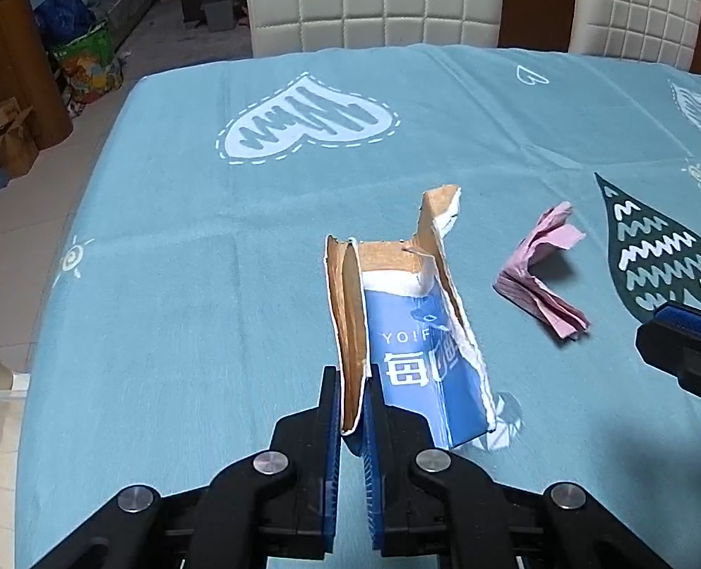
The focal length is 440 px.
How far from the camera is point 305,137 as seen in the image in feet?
1.192

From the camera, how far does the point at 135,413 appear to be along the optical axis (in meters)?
0.210

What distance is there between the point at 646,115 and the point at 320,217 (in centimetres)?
44.4

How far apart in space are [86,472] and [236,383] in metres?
0.102

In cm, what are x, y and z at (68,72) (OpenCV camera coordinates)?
(-156.9, -115.8, 182.1)

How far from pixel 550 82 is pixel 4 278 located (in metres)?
1.740

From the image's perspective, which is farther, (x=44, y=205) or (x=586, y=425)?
(x=44, y=205)

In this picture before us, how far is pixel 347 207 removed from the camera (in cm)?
30.8

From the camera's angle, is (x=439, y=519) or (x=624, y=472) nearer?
(x=439, y=519)

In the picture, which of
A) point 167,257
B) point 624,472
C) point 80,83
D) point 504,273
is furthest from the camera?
point 80,83

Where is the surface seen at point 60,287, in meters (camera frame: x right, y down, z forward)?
(-0.211, 0.004, 0.265)

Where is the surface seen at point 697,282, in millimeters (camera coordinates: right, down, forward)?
(277, 1, 264)

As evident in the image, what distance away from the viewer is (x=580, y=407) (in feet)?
0.695

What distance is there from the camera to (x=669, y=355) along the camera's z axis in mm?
119

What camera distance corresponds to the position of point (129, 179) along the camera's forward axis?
1.094ft

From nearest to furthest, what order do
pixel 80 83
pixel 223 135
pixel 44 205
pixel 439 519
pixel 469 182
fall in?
pixel 439 519 < pixel 469 182 < pixel 223 135 < pixel 44 205 < pixel 80 83

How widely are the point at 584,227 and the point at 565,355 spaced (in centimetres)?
12.0

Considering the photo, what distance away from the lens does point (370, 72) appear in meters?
0.444

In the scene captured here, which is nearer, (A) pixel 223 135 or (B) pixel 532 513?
(B) pixel 532 513

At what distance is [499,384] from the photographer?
223 mm

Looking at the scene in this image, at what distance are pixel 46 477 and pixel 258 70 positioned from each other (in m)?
0.457

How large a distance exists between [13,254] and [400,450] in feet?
5.906

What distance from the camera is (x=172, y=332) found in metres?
0.243
